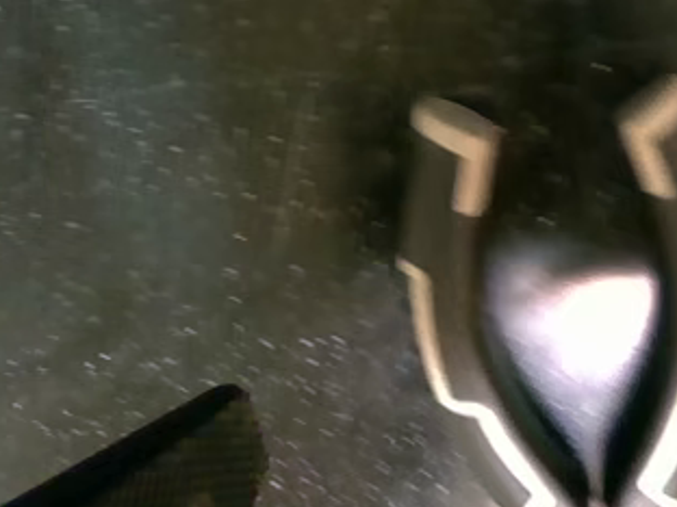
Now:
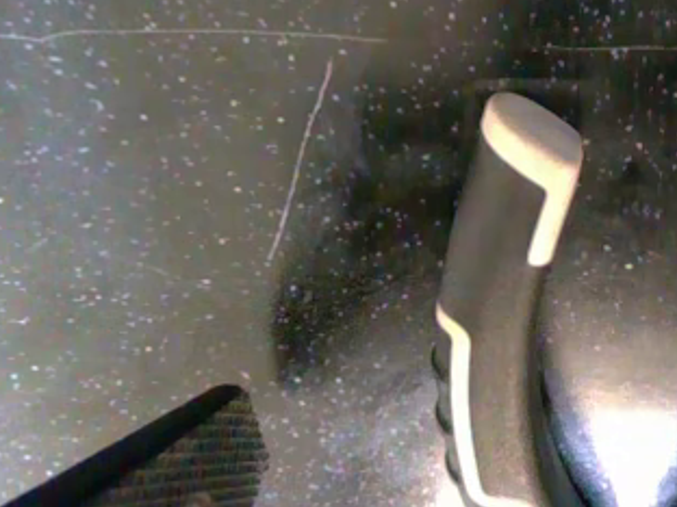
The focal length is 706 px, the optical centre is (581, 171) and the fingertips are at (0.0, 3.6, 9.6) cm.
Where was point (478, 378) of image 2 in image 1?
[440, 309]
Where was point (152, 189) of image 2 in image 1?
[186, 203]
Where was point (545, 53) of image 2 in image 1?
[460, 68]
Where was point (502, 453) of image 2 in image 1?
[464, 366]
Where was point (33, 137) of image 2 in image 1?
[96, 174]
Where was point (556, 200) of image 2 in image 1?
[476, 165]
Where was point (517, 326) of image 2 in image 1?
[461, 263]
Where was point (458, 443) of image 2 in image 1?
[427, 361]
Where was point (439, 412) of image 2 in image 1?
[412, 343]
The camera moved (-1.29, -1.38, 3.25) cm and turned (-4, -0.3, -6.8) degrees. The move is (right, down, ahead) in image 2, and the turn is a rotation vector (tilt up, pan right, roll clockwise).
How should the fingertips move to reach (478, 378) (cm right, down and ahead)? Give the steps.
In image 1: (440, 309)
Lens distortion: small
With the camera's turn undone = (440, 309) rotated by (4, 0.3, 6.8) degrees = (433, 241)
Disparity in y = 241 - 378 = -137 px
Pixels from centre = 241 - 171 = 70 px
Depth = (focal length · move down - pixels from centre · move ahead) / disparity = (706 · (-1.38) - 70 · 3.25) / (-137) = (-974.28 - 227.5) / (-137) = -1201.78 / (-137) = 8.8 cm
Right of the camera = (x - centre x) · depth / focal length = (478 - 581) · 8.8 / 706 = -1.3 cm
Down from the camera = (y - centre y) · depth / focal length = (378 - 171) · 8.8 / 706 = 2.6 cm
Offset = (right, down, depth) - fingertips = (-1.3, 2.6, 8.8) - (0.0, 3.6, 9.6) = (-1.3, -1.0, -0.8) cm
If I closed now, would that point be between the fingertips? maybe
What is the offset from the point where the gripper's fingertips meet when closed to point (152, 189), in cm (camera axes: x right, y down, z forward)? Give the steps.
In image 1: (186, 203)
Lens distortion: small
With the camera's turn undone = (186, 203) rotated by (4, 0.3, 6.8) degrees = (192, 107)
Disparity in y = 107 - 189 = -82 px
Pixels from centre = 107 - 171 = -64 px
Depth = (focal length · move down - pixels from centre · move ahead) / disparity = (706 · (-1.38) - (-64) · 3.25) / (-82) = (-974.28 - (-208)) / (-82) = -766.28 / (-82) = 9.3 cm
Right of the camera = (x - centre x) · depth / focal length = (152 - 581) · 9.3 / 706 = -5.7 cm
Down from the camera = (y - centre y) · depth / focal length = (189 - 171) · 9.3 / 706 = 0.2 cm
Offset = (right, down, depth) - fingertips = (-5.7, 0.2, 9.3) - (0.0, 3.6, 9.6) = (-5.7, -3.4, -0.3) cm
If I closed now, would that point be between the fingertips? no
